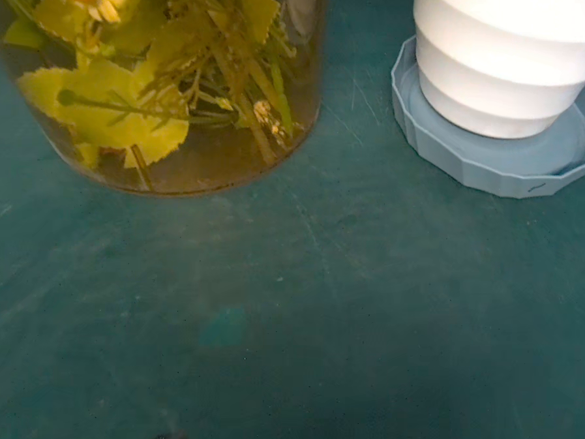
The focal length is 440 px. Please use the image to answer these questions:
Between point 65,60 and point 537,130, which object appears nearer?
point 65,60

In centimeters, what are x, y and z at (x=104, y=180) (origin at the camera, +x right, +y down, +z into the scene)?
(-8.8, -1.8, 23.9)

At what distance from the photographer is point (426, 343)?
0.19 metres

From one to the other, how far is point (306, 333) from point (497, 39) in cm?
15.7

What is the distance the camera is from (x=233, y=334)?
0.19 meters

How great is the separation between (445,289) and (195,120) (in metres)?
0.14

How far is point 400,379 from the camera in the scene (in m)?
0.18

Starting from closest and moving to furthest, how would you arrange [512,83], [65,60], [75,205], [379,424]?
1. [379,424]
2. [65,60]
3. [512,83]
4. [75,205]

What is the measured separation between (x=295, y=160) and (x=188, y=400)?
0.13 meters

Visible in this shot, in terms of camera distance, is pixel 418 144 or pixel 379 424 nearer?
pixel 379 424

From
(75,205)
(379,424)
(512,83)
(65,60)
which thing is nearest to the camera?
(379,424)

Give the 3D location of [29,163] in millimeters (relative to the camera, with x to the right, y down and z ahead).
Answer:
(-127, -26, 252)

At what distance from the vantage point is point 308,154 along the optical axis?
259 mm

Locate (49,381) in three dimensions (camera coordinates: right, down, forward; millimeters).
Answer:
(-86, 56, 184)

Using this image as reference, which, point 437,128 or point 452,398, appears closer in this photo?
point 452,398

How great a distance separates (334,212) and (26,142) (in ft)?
0.53

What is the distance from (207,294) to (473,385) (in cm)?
12.1

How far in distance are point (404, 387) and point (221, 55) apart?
151 millimetres

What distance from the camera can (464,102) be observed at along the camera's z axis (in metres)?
0.24

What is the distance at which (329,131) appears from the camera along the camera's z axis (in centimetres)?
27.1

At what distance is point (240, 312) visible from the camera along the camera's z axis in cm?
19.9

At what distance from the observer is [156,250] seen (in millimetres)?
219

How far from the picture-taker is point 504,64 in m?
0.20
